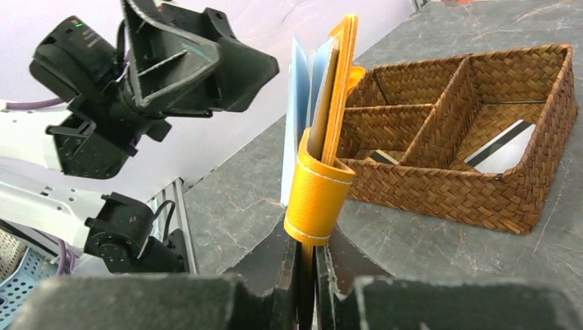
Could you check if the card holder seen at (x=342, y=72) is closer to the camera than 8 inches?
Yes
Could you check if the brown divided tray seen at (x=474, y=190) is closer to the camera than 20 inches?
Yes
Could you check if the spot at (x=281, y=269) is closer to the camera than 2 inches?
No
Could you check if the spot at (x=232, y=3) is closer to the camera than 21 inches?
No
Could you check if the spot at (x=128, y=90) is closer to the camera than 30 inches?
Yes
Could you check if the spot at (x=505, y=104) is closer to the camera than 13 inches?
No
